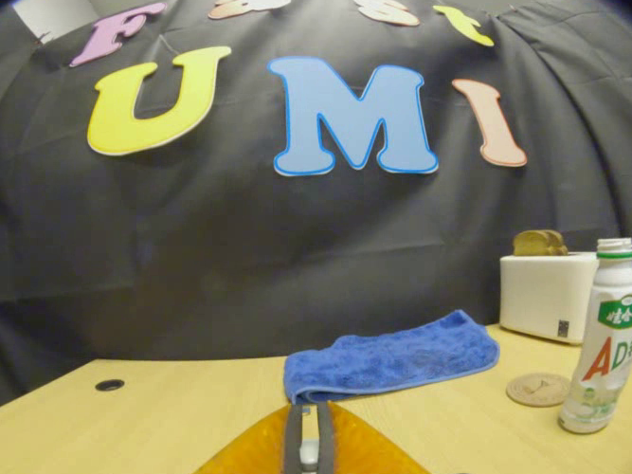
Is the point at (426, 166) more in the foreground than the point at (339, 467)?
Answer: no
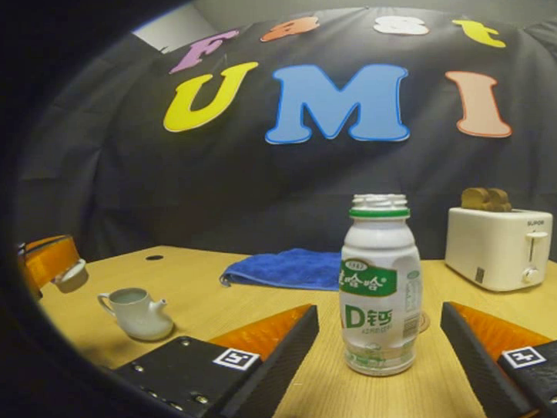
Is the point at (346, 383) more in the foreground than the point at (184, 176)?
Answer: yes
